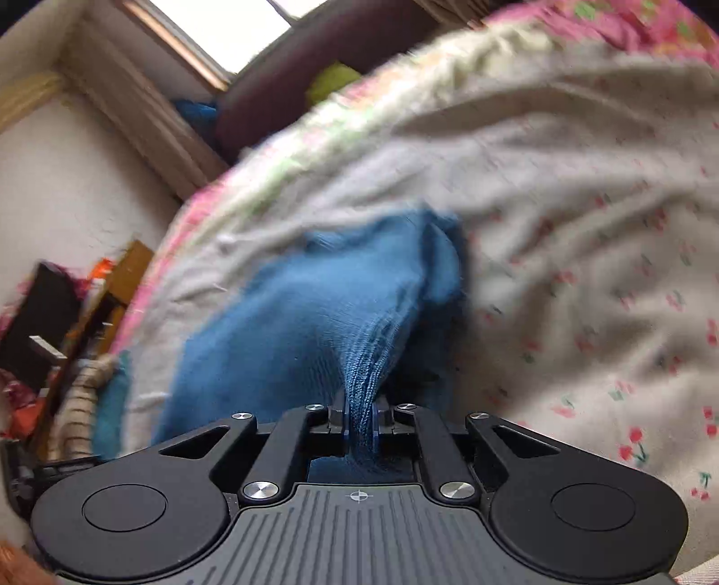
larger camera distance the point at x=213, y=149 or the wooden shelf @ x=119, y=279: The point at x=213, y=149.
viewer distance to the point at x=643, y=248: 5.5 inches.
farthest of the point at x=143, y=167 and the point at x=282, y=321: The point at x=143, y=167.
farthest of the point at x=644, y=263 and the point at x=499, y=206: The point at x=499, y=206.
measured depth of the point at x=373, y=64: 61.5 inches.
